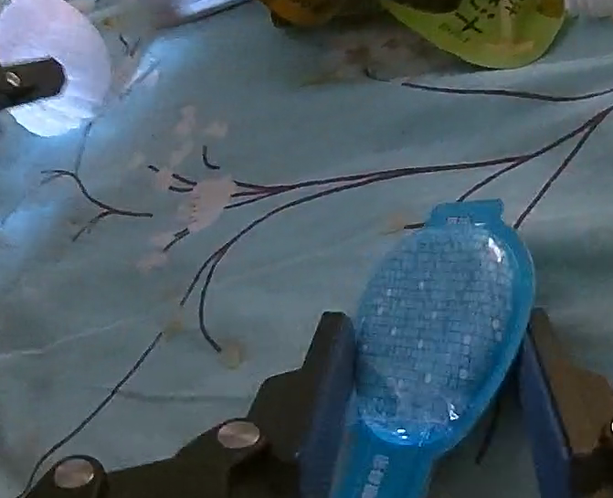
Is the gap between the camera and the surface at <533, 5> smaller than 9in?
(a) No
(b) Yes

b

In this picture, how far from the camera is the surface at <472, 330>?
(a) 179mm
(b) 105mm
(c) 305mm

b

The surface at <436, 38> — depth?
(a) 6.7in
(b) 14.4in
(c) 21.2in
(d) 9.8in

a

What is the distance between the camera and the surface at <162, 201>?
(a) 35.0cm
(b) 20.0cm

b

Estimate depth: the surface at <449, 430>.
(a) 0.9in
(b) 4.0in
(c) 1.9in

b

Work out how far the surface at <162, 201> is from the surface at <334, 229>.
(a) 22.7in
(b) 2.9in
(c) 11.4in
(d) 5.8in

b

